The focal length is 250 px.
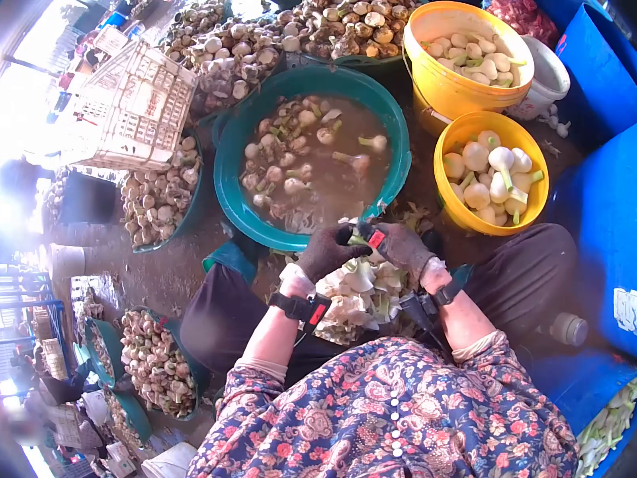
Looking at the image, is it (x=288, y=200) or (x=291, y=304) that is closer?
(x=291, y=304)

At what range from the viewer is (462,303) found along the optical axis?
31.7 centimetres

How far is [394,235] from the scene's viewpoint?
382mm

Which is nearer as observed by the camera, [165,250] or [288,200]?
[288,200]

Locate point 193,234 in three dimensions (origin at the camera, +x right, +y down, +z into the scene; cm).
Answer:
(-52.2, -2.2, 93.4)

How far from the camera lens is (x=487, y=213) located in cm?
42.6

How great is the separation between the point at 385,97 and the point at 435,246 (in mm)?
424

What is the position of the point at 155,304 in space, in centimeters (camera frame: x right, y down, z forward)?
(-82.0, 32.4, 100.6)

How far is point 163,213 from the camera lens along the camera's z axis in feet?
2.33

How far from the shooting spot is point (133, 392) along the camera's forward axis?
1259 mm

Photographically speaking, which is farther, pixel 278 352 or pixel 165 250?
pixel 165 250

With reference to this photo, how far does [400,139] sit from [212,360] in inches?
25.97

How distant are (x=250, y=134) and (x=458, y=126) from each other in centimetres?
60.6

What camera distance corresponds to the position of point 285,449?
15.5 centimetres

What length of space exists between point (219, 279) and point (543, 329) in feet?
2.96

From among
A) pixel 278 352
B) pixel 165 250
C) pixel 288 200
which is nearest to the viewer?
pixel 278 352

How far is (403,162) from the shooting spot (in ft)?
1.78

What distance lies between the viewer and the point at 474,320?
0.30m

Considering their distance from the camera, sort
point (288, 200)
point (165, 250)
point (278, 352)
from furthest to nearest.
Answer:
point (165, 250) → point (288, 200) → point (278, 352)

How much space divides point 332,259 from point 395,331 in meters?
0.32

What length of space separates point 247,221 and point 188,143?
386 mm

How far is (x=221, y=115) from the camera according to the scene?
0.65 metres

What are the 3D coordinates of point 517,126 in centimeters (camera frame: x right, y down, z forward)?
(44.6, -25.9, 37.3)
